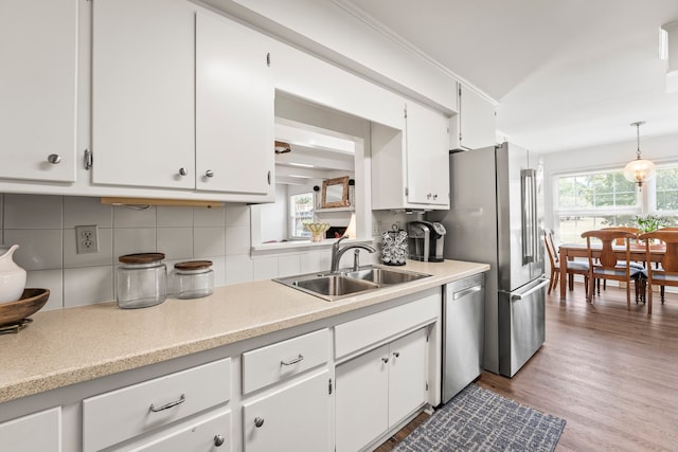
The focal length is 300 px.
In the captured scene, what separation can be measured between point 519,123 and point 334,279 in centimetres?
357

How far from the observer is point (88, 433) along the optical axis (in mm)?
743

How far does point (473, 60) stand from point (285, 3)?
156cm

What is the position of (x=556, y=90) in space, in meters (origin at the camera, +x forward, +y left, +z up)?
(2.94, -2.12, 1.32)

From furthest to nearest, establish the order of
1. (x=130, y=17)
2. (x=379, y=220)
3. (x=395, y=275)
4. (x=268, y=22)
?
1. (x=379, y=220)
2. (x=395, y=275)
3. (x=268, y=22)
4. (x=130, y=17)

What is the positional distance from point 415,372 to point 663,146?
591 centimetres

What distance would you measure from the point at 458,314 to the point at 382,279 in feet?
1.75

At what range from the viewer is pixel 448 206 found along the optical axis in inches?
98.7

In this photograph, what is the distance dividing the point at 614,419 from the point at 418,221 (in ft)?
5.43

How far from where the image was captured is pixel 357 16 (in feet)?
5.77

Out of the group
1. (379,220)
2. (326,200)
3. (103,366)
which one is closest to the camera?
(103,366)

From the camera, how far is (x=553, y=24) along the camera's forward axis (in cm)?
190

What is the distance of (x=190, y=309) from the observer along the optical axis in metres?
1.18

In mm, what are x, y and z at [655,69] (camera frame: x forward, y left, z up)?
(2531, -2661, 1319)

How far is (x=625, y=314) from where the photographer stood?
356cm

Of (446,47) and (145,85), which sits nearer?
(145,85)

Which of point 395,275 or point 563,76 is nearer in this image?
point 395,275

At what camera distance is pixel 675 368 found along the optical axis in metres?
2.31

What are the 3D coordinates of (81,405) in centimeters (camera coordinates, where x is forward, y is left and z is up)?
(75, 64, -45)

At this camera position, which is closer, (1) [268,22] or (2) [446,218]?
(1) [268,22]

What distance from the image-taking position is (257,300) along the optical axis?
1.32 m

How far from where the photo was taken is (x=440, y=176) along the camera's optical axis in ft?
7.98

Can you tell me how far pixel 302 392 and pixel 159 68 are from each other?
1.34 meters
